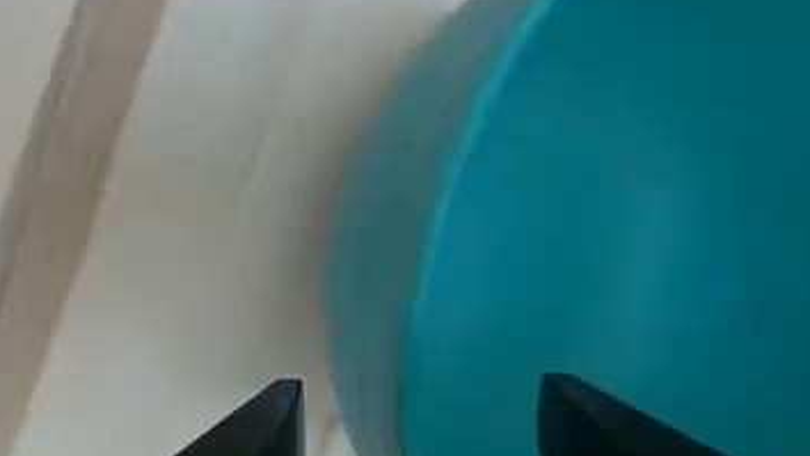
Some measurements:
Prompt: Current distance from fingertips to the turquoise bowl @ column 641, row 216 (centimeters)?
Response: 11.3 centimetres

